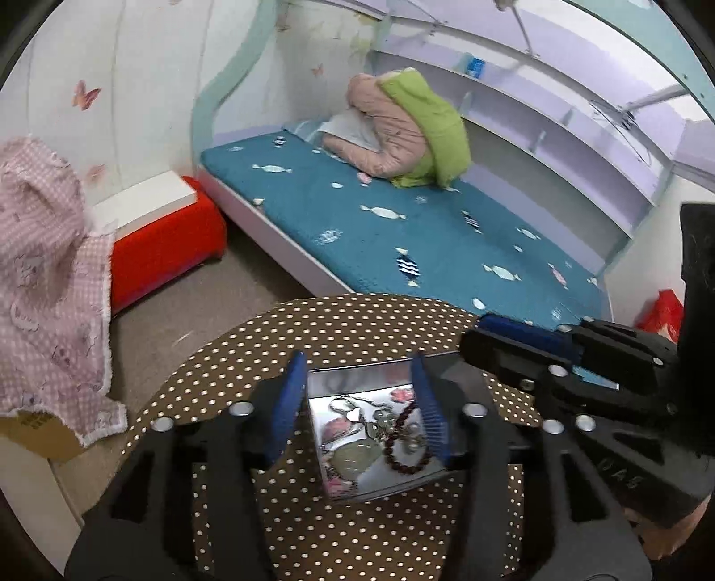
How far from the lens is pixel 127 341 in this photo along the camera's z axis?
792 millimetres

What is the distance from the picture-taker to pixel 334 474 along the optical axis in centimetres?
17.9

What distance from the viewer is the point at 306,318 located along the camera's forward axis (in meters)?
0.283

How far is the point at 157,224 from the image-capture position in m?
0.796

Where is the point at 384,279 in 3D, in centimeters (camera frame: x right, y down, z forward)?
(7.2, -2.3, 76.0)

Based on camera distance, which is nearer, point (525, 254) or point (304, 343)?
point (304, 343)

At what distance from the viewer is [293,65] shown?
105.6 cm

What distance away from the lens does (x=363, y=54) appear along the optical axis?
4.251 feet

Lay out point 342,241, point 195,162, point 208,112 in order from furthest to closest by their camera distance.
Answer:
point 195,162, point 208,112, point 342,241

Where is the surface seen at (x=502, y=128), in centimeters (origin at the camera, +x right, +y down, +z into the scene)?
(78.6, -86.5, 115.0)

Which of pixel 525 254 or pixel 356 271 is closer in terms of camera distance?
pixel 356 271

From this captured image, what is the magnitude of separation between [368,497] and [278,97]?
62.39 inches

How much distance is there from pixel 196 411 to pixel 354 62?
190.1 cm

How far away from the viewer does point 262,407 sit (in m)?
0.079

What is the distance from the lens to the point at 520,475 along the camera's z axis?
20.3cm

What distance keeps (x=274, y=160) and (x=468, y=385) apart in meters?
1.189

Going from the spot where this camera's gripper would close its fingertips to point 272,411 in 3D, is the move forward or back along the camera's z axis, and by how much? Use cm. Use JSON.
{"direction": "back", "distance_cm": 5.2}

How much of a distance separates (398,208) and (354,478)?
0.997 m

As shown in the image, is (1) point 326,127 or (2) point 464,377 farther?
(1) point 326,127

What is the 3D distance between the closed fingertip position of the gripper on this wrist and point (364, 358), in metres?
0.142

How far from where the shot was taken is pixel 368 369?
19.3cm

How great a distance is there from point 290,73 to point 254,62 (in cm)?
23.9

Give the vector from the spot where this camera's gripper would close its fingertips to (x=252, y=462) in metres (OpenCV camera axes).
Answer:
(-0.030, 0.015, -0.068)

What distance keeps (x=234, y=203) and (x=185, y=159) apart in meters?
0.441

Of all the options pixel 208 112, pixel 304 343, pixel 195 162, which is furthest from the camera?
pixel 195 162

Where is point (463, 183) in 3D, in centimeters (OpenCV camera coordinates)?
(62.6, -62.2, 145.9)

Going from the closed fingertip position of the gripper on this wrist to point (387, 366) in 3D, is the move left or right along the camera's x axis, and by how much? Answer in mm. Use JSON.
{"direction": "right", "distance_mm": 22}
